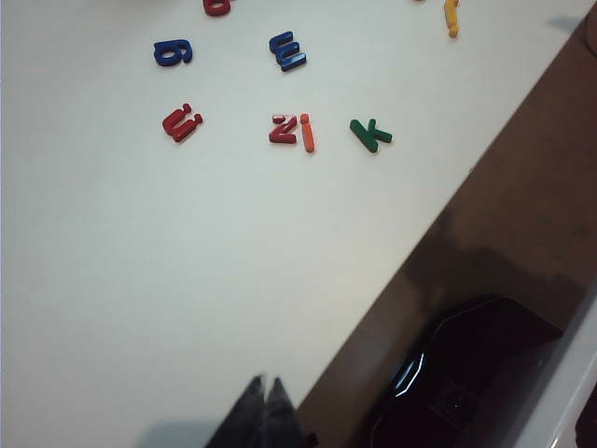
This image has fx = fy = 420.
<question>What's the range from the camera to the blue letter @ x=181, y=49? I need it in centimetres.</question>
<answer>approximately 37.0 cm</answer>
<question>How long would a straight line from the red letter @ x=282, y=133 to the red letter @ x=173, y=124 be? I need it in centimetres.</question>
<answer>approximately 8.9 cm</answer>
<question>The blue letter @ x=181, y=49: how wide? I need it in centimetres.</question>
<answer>approximately 2.1 cm</answer>
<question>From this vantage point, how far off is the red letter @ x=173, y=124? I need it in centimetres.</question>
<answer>approximately 34.1 cm</answer>
